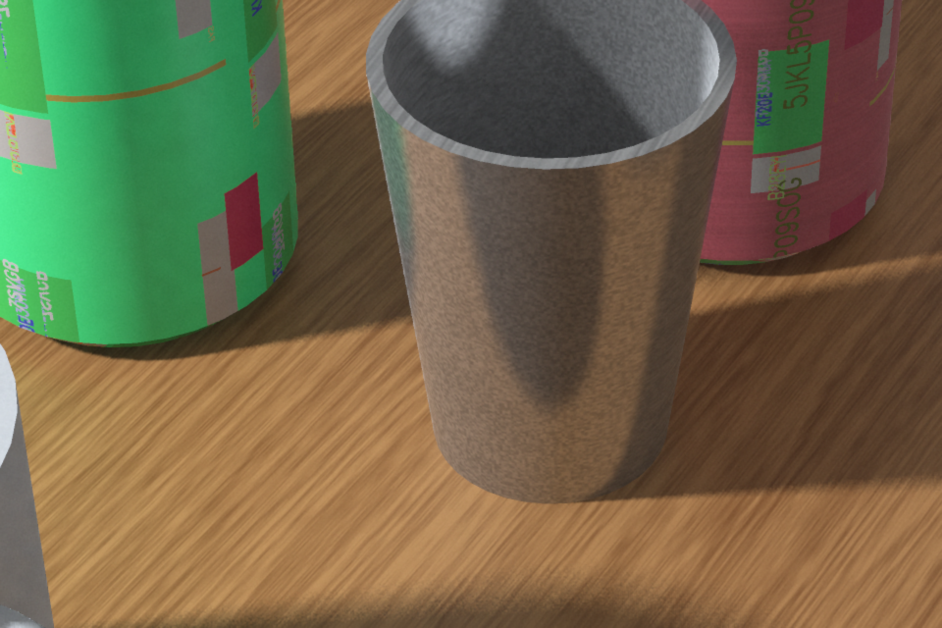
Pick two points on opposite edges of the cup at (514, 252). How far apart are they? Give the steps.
True span ≈ 5.5 cm
Edges: (399, 252), (701, 252)
Span in pixels = 701 - 399 = 302 px
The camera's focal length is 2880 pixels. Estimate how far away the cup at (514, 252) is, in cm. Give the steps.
Depth = focal length * true span / span in pixels = 2880 * 5.5 / 302 = 52.5 cm
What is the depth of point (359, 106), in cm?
64.7
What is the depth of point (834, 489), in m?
0.549
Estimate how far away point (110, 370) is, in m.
0.579
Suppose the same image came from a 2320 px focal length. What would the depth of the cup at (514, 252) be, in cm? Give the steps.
Depth = focal length * true span / span in pixels = 2320 * 5.5 / 302 = 42.3 cm
